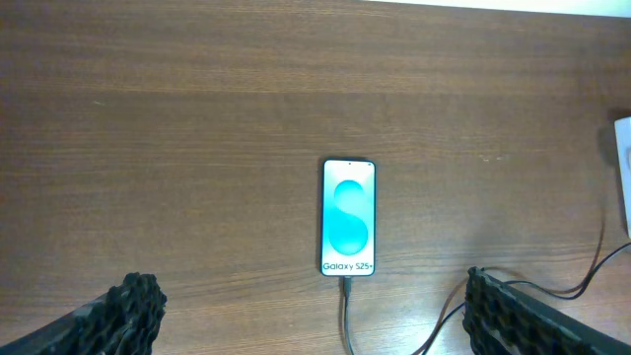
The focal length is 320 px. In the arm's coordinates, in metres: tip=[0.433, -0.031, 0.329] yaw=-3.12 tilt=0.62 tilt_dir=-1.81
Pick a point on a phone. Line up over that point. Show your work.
Phone: pixel (347, 174)
Going straight down, the gripper lands at: (268, 237)
Error right in the image ~ 0.106 m
Error up in the image ~ 0.089 m
Image right, in the arm's axes = (cos(yaw), sin(yaw)) = (cos(-3.12), sin(-3.12)) = (-1.000, -0.022)
Image up, in the arm's axes = (-sin(yaw), cos(yaw)) = (0.022, -1.000)
Move = error right * image right + error up * image up = 0.106 * (-1.000, -0.022) + 0.089 * (0.022, -1.000) = (-0.104, -0.091) m
New position = tip + move = (0.433, -0.031) + (-0.104, -0.091) = (0.329, -0.122) m
Length of the move = sqrt((-0.104)**2 + (-0.091)**2) = 0.138 m
Lined up to begin with (within 0.02 m)? 0.138 >= 0.02, so no
